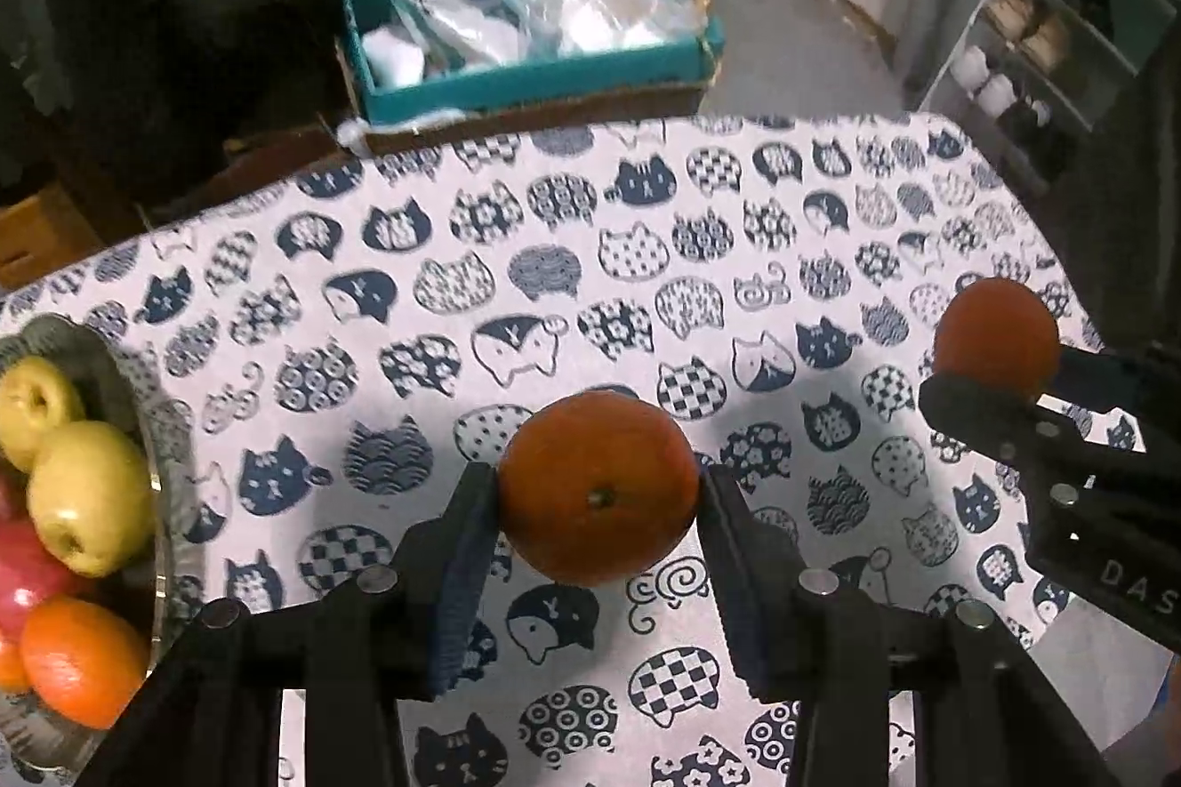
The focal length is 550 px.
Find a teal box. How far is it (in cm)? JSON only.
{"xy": [684, 61], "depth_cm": 47.8}
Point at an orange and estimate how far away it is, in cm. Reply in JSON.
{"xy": [599, 471], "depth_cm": 10.2}
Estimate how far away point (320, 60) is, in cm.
56.6
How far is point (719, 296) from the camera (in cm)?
31.2
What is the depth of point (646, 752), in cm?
17.8
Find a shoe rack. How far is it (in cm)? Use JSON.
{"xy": [1009, 85], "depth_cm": 80.1}
